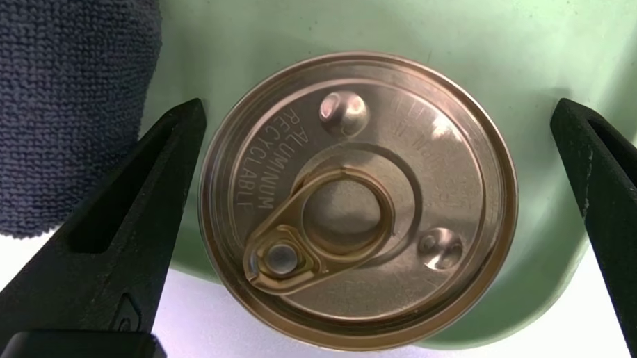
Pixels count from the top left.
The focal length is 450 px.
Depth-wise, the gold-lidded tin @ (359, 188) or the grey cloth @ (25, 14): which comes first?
The grey cloth is closer to the camera.
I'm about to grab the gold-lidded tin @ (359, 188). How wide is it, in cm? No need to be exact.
Probably around 7 cm.
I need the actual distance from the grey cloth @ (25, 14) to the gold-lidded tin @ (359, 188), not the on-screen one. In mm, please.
Around 72 mm, point to point.
